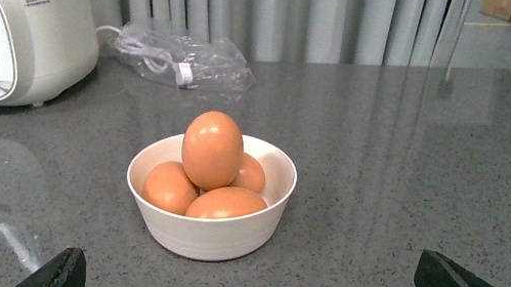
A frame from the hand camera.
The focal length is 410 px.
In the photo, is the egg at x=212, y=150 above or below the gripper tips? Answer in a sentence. The egg at x=212, y=150 appears above the gripper tips in the photo.
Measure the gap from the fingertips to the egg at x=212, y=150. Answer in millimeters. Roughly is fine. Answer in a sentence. The gap from the gripper tips to the egg at x=212, y=150 is around 169 millimeters.
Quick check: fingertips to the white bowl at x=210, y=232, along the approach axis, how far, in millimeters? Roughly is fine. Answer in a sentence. For the fingertips to be even with the white bowl at x=210, y=232, the arm must advance 119 millimeters.
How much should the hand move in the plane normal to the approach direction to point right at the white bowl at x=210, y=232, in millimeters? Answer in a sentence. Aligning the claw with the white bowl at x=210, y=232 in gripper coordinates takes 9 millimeters to the left and 86 millimeters down.
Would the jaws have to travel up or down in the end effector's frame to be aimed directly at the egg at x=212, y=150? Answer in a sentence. In the end effector's frame, pointing straight at the egg at x=212, y=150 requires the gripper to move down.
